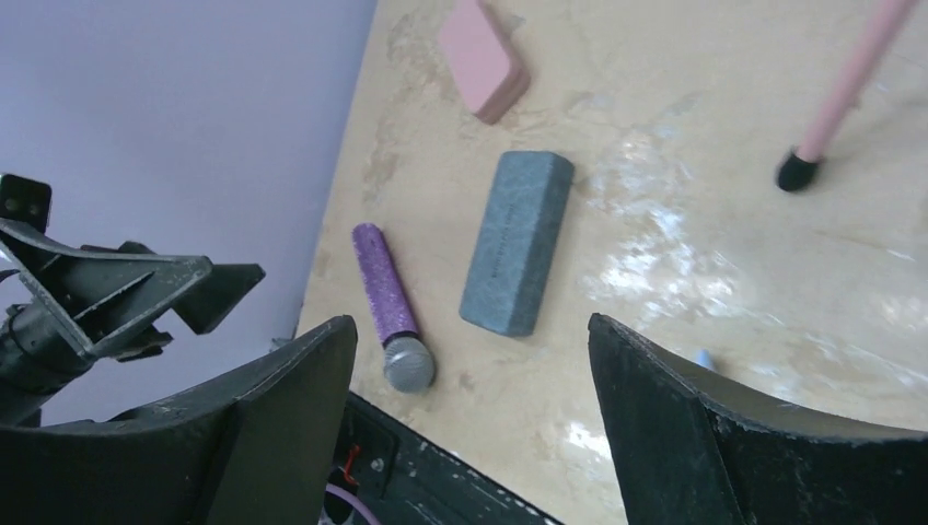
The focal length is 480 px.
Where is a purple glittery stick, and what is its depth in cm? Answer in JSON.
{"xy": [391, 312], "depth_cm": 51.5}
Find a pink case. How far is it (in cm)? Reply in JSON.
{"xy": [488, 70], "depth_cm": 48.1}
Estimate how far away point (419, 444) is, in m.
0.49
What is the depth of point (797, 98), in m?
0.30
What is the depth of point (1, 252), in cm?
27.9
